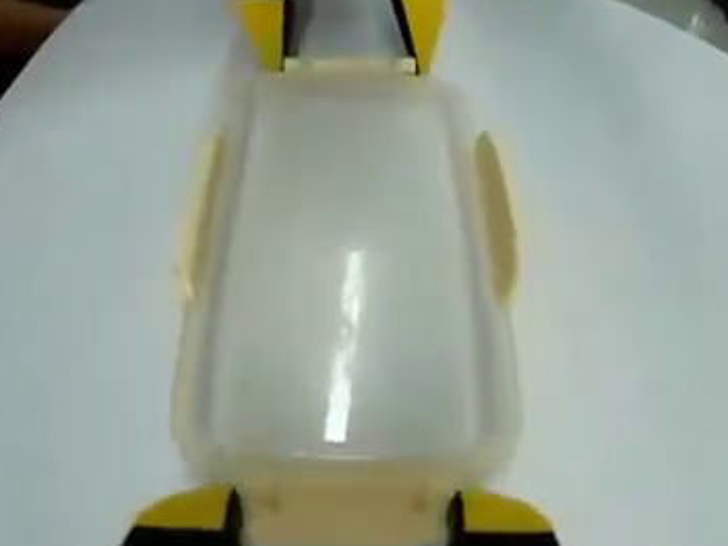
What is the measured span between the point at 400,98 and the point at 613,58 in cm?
18.7

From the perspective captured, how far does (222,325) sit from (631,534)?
168mm

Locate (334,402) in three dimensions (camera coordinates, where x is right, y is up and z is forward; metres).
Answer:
(-0.009, -0.040, 0.130)

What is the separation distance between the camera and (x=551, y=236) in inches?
6.69

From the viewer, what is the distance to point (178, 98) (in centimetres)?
19.5

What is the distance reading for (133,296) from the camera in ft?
0.48

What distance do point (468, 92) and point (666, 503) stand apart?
21.2 centimetres

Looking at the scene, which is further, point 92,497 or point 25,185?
point 25,185

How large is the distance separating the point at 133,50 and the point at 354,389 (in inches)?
9.45

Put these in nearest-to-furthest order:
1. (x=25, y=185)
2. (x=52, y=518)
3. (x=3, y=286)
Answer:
(x=52, y=518) < (x=3, y=286) < (x=25, y=185)

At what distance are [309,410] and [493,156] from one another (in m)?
0.13

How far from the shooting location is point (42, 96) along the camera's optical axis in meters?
0.20

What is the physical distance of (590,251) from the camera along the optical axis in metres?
0.17

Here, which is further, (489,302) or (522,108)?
(522,108)

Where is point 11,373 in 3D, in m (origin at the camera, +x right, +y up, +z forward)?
(-0.138, -0.039, 0.126)

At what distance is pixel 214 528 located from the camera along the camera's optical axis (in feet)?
0.26

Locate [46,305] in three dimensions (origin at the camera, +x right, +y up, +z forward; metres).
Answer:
(-0.127, -0.013, 0.140)

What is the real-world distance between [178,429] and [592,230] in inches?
7.18

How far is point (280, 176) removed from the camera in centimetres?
17.0

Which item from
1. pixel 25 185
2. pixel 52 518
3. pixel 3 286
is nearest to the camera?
pixel 52 518

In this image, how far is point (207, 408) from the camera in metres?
0.13

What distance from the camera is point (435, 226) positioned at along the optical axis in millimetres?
162

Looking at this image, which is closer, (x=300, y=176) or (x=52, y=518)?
(x=52, y=518)
